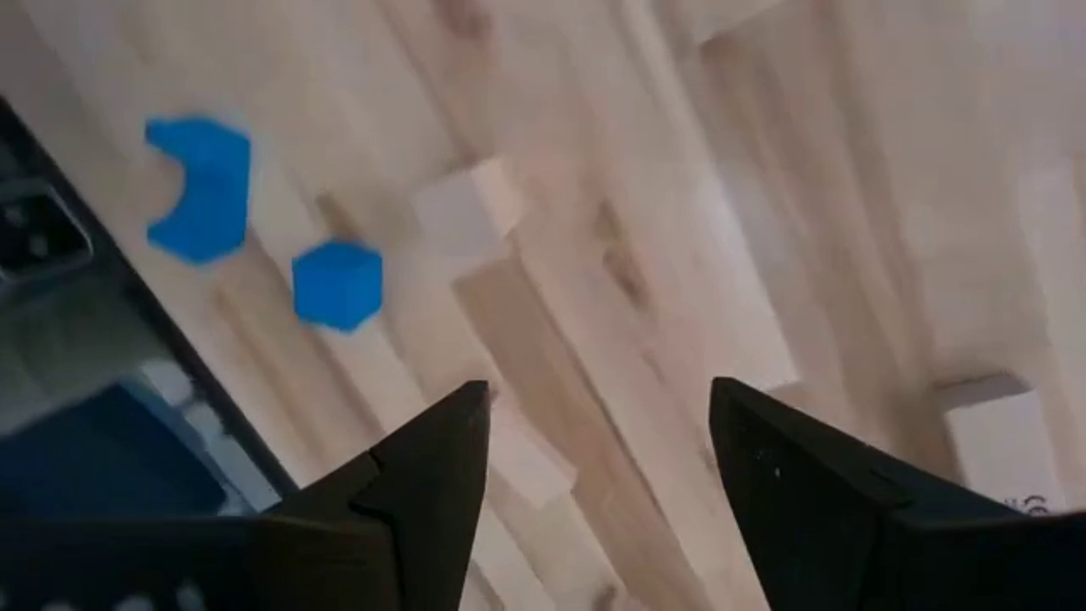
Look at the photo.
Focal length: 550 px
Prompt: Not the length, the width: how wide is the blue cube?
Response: 4.0 centimeters

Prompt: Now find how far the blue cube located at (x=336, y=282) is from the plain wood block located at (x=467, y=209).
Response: 7.7 centimeters

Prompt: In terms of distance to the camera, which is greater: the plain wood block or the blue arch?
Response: The blue arch

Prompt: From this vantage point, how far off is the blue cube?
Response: 24.7 centimeters

